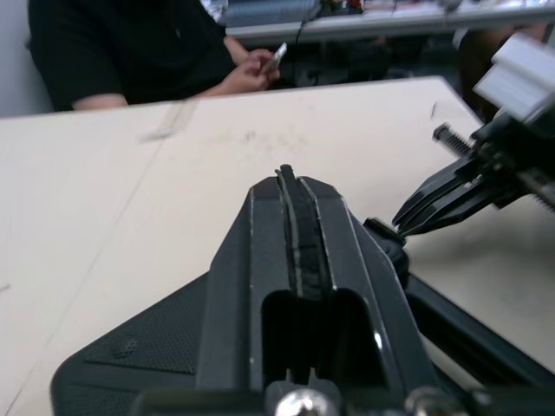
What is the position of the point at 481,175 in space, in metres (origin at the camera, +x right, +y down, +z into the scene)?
(0.139, -0.022, 0.231)

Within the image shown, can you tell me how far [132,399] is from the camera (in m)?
0.070

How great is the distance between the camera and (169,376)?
0.246 feet

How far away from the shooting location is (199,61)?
0.848m

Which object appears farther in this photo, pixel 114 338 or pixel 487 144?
pixel 487 144

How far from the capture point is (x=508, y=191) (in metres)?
0.224

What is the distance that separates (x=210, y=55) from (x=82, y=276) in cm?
70.4

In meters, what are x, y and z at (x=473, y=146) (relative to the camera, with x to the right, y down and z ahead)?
(0.132, -0.041, 0.228)

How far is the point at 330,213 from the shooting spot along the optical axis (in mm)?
71

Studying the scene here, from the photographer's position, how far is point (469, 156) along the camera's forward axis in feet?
0.764

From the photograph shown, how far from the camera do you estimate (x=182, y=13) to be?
82.4 centimetres

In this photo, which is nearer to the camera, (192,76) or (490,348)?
(490,348)

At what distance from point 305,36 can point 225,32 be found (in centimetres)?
21.3

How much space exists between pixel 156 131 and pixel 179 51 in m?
0.349

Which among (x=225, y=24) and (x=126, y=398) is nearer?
(x=126, y=398)

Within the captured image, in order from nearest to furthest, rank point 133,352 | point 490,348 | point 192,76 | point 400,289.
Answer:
point 400,289 → point 133,352 → point 490,348 → point 192,76

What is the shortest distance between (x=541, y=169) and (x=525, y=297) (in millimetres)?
88

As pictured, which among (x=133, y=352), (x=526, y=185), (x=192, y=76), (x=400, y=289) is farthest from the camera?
(x=192, y=76)

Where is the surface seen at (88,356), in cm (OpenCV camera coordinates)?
(-4.7, 3.7, 8.3)

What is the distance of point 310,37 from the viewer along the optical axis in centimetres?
89.4

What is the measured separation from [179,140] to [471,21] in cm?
82.7

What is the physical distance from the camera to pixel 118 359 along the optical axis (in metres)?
0.080

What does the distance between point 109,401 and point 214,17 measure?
1.048 m
